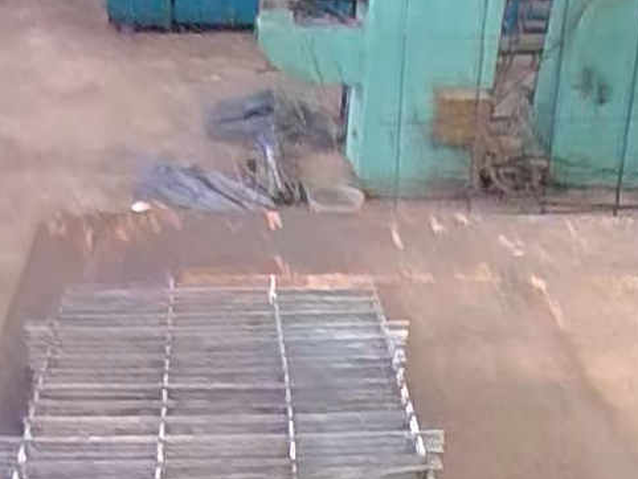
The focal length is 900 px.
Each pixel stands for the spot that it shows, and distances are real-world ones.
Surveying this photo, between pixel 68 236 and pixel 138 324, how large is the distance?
1.212 ft

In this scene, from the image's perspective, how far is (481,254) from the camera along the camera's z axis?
1.36 m

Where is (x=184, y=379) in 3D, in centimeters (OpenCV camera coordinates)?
(-13.3, 13.8, 88.0)

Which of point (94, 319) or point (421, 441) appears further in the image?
point (94, 319)

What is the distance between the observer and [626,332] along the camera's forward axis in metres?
1.09

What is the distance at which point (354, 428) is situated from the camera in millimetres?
805

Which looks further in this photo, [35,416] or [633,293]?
[633,293]

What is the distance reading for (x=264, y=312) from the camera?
983mm

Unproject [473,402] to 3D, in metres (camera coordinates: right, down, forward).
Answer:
(0.163, 0.174, 0.960)

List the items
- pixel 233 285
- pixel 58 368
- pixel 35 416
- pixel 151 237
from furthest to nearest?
pixel 151 237 → pixel 233 285 → pixel 58 368 → pixel 35 416

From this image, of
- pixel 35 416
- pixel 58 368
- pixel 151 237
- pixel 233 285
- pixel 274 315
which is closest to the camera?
pixel 35 416

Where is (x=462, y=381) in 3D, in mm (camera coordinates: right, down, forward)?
(158, 157, 996)

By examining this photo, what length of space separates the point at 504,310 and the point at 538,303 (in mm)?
44

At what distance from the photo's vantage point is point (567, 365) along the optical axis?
102.1cm

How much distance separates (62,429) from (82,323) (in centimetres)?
19.9

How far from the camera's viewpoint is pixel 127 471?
0.75m

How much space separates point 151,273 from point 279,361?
23.8cm

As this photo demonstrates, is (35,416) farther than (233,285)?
No

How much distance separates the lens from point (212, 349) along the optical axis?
919 mm

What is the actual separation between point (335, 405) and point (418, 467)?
10.0 cm

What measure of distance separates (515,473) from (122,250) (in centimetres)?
58.9

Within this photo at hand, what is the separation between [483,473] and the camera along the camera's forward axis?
852 mm

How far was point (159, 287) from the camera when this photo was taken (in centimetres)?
100.8
